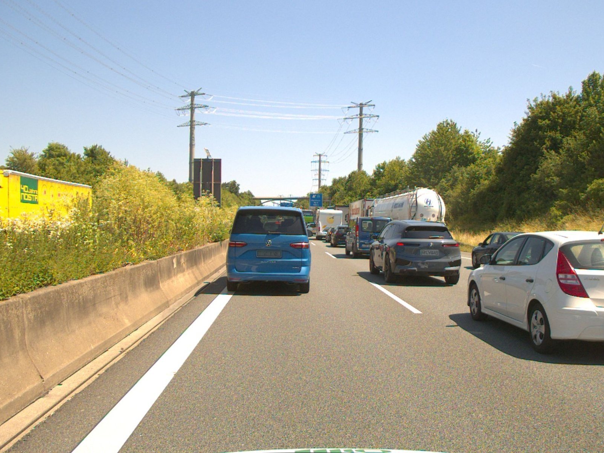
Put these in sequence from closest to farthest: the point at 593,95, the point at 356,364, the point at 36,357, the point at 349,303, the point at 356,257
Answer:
the point at 36,357, the point at 356,364, the point at 349,303, the point at 356,257, the point at 593,95

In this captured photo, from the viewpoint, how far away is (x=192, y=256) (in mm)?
15686

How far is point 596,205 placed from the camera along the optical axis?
1566 inches

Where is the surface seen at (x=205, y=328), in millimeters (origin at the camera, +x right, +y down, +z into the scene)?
(-1381, 1398, 8765)

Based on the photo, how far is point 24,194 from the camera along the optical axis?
32217 millimetres

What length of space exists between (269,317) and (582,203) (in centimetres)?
3784

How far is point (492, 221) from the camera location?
183 feet

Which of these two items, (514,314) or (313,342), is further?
(514,314)

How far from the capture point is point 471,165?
247ft

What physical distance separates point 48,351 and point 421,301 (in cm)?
831

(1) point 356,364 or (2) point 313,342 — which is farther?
(2) point 313,342

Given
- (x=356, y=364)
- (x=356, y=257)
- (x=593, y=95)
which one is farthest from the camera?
(x=593, y=95)

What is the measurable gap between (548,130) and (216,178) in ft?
112

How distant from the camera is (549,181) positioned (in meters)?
48.3

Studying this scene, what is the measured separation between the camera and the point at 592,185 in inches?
1604

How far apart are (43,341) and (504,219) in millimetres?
50616

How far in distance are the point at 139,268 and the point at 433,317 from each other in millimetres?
5004

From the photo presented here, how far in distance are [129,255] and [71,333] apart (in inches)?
140

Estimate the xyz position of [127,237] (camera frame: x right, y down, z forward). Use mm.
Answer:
(-2875, 172, 10061)

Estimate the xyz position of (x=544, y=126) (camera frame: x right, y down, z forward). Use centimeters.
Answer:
(2023, -799, 5059)

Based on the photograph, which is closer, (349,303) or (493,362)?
(493,362)

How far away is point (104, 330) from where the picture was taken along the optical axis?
7644 mm

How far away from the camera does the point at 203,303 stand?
1151 cm
